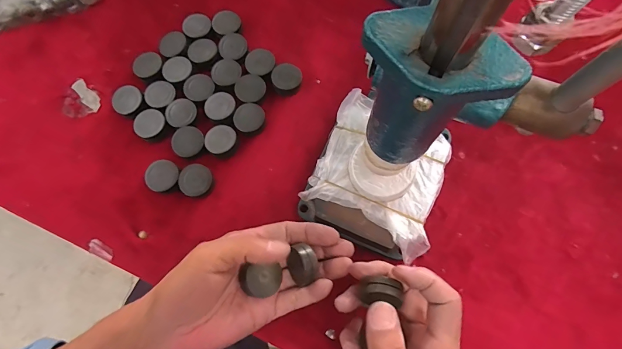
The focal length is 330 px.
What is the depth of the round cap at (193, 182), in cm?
33.2
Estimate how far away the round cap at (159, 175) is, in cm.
33.0
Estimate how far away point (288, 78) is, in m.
0.357
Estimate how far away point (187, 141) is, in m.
0.337
